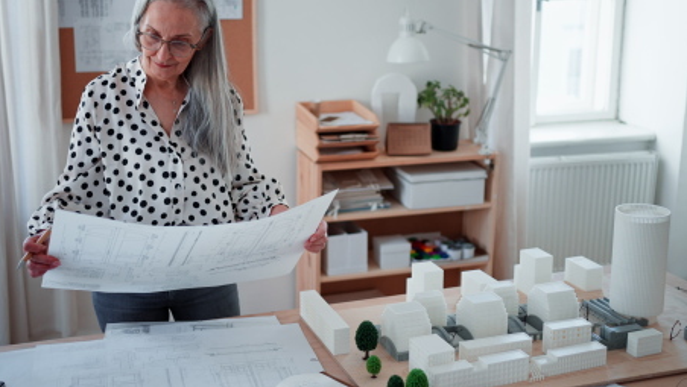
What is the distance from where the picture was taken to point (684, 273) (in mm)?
4259

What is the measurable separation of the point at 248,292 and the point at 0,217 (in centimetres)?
111

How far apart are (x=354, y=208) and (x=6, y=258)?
1396mm

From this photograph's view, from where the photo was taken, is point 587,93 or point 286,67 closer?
point 286,67

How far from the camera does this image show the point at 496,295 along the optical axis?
1.94m

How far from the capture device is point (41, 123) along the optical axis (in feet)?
10.4

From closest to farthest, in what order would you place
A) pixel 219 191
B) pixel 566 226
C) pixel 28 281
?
pixel 219 191
pixel 28 281
pixel 566 226

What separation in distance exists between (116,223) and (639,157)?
124 inches

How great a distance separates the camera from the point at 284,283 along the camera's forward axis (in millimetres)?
3796

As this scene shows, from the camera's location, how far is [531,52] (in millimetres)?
3875

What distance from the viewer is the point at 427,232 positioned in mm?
3874

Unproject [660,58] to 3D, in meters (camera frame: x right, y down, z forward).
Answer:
(1.51, -0.65, 4.09)

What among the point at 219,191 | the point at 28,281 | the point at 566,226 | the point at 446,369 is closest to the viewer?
the point at 446,369

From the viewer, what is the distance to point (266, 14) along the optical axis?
136 inches

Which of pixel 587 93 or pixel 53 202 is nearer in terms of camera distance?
pixel 53 202

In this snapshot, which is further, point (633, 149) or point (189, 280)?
point (633, 149)

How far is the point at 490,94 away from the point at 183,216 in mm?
2045

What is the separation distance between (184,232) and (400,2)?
7.20 feet

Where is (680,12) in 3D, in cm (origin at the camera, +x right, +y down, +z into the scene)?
(154, -83, 393)

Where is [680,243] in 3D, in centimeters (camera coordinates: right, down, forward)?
(164, 24, 420)

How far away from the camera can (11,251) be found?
10.8ft

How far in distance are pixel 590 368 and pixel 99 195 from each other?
3.85 ft

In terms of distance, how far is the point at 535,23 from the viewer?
4122 millimetres
